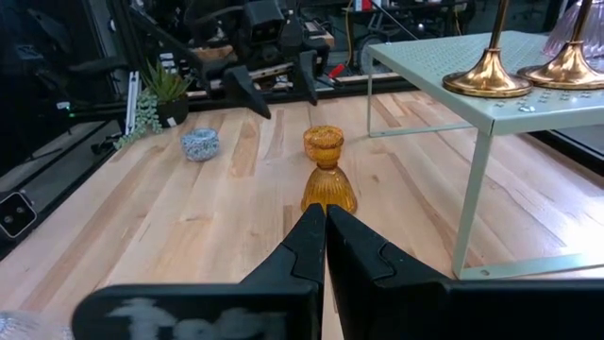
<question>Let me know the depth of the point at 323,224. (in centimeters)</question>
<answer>8.7 centimeters</answer>
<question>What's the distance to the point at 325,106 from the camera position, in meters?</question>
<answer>0.709 meters</answer>
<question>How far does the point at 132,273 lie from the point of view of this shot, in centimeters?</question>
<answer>31.6 centimeters</answer>
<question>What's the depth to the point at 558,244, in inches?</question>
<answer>11.9 inches</answer>
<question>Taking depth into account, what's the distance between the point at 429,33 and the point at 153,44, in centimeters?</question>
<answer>383.2 centimeters</answer>
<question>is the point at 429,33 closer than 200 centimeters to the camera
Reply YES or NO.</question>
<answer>NO</answer>
